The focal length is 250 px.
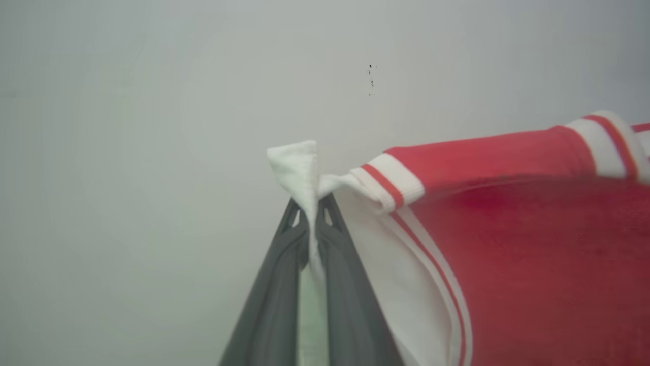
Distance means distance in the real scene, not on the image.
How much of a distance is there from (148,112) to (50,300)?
346mm

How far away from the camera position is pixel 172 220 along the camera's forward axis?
0.388 m

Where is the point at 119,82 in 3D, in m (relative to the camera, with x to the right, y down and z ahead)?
(-0.291, -0.132, 0.345)

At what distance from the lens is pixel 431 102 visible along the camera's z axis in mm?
358

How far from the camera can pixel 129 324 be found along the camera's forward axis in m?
0.400

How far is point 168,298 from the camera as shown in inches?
15.30

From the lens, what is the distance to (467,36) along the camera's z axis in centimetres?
35.8

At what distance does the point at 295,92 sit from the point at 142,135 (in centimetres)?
23.8

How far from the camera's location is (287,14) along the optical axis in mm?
375

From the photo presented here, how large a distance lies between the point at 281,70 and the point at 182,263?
13.49 inches

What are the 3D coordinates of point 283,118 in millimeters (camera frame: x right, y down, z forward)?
(-63, -90, 395)

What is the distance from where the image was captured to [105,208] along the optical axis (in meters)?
0.371

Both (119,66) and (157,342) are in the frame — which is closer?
(119,66)

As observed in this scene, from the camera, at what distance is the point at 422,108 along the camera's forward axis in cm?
35.7

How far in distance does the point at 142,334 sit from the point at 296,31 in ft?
1.814

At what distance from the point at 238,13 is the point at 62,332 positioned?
589 millimetres

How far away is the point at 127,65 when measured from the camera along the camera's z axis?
341mm

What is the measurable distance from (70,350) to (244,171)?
433 millimetres

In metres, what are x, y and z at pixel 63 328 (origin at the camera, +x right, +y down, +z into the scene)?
(-0.432, 0.256, 0.385)
